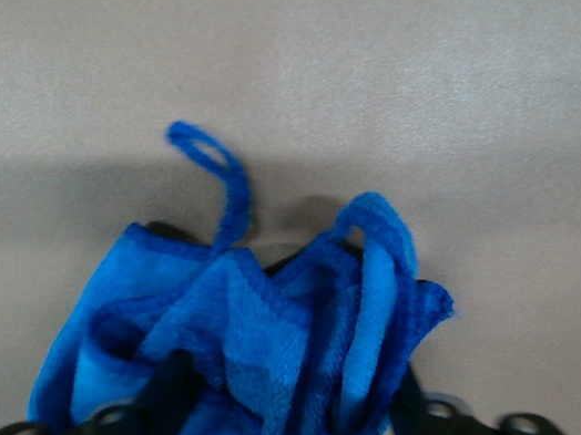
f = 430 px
[INFO] range to the trash seen at x=260, y=356: 0.124 metres
[INFO] camera depth of the spot at x=47, y=186: 0.150 metres
[INFO] more distant of the spot at x=388, y=224 / the spot at x=88, y=158: The spot at x=88, y=158
[INFO] the spot at x=222, y=308 distance from viewpoint: 0.131 metres
[INFO] distance camera to the spot at x=285, y=216: 0.148 metres
[INFO] the spot at x=335, y=330 camera range: 0.119 metres
[INFO] the spot at x=175, y=308 range from camera: 0.132 metres
